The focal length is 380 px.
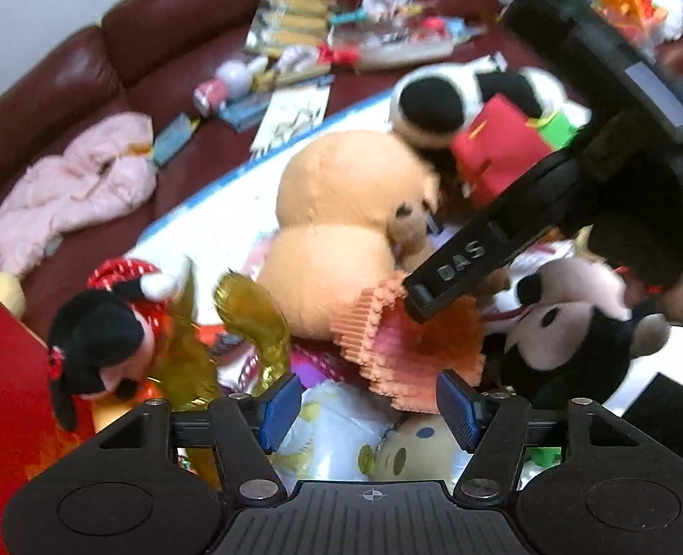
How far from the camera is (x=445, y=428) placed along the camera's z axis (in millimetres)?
214

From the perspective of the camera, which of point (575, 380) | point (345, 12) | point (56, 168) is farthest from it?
point (345, 12)

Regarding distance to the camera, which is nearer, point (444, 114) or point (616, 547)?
point (616, 547)

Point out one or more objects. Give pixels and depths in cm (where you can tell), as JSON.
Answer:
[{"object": "Mickey doll", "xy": [572, 329], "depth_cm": 19.7}, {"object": "big tan plush", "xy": [349, 228], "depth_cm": 27.7}, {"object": "gold foil balloon", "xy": [253, 319]}, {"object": "pink jacket", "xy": [71, 188], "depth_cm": 74.0}, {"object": "dark red sofa", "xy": [101, 72], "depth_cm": 80.4}, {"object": "Minnie doll", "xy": [101, 340], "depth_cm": 23.2}]

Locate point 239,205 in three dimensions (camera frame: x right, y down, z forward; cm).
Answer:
(-14.3, -10.0, 51.3)

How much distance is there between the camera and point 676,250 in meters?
0.104

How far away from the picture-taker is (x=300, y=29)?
88.3 centimetres

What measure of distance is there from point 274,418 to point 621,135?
0.474ft

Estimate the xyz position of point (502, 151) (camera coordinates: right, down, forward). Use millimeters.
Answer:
(113, -91, 243)

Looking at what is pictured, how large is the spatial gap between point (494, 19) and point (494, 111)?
1.058 m

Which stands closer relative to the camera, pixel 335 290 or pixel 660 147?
pixel 660 147

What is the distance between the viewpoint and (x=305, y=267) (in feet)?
0.860

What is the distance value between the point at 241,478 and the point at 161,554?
0.083 ft

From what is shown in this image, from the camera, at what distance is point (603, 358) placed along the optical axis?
18.9 cm

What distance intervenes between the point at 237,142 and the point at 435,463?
0.690 m

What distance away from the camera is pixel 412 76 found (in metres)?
0.292

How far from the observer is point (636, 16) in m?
0.675

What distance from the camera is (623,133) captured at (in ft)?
0.296
